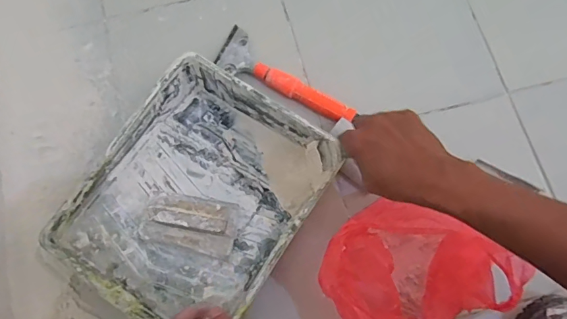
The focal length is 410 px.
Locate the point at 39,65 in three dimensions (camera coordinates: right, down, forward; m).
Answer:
(-0.400, -0.154, 0.657)

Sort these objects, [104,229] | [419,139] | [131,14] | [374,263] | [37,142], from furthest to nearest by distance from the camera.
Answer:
[131,14] → [37,142] → [104,229] → [374,263] → [419,139]

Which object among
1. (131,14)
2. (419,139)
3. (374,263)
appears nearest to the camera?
(419,139)

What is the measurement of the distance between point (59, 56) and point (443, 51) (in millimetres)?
649

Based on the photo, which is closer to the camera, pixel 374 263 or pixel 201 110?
pixel 374 263

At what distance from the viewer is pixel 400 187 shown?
0.393 meters

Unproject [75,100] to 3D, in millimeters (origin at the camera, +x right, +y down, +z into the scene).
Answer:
(-338, -95, 652)

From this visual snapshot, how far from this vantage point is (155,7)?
70.1 centimetres

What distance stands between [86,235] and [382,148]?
0.415m

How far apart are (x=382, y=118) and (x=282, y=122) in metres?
0.214

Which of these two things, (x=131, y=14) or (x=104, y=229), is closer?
(x=104, y=229)

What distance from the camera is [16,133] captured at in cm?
62.3

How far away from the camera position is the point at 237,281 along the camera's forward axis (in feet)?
1.775

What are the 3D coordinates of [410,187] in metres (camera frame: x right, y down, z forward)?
(0.119, 0.026, 0.387)

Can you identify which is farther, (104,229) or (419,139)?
(104,229)

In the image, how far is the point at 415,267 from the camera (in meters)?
0.569

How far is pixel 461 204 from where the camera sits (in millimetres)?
363

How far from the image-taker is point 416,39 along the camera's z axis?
74.5 centimetres

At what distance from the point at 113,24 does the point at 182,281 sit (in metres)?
0.446

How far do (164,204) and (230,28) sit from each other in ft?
1.060

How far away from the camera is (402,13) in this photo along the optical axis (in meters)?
0.743

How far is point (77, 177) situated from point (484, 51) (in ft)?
2.234

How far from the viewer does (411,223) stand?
1.555ft
